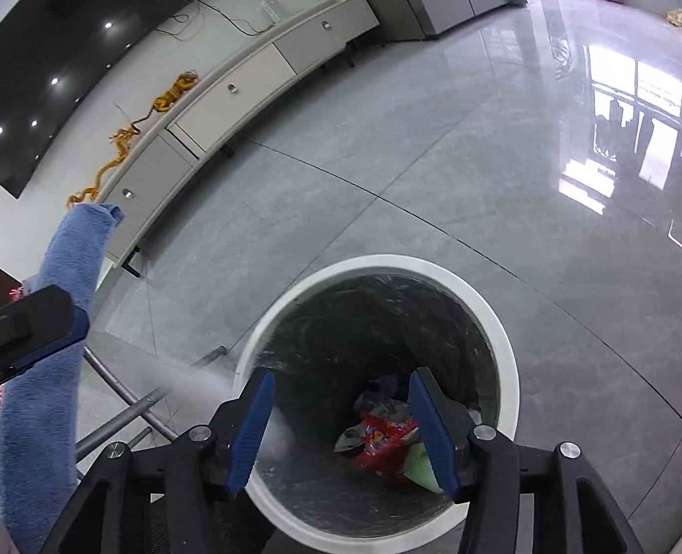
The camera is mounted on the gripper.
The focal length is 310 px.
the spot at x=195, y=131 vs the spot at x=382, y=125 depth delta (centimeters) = 23.2
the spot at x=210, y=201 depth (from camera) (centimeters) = 120.9
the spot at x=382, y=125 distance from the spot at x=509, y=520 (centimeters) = 100.6
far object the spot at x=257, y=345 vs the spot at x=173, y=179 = spot at x=173, y=179
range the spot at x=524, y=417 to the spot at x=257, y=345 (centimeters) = 37.8
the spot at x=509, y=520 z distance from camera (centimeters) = 3.9
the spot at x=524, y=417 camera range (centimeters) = 34.7
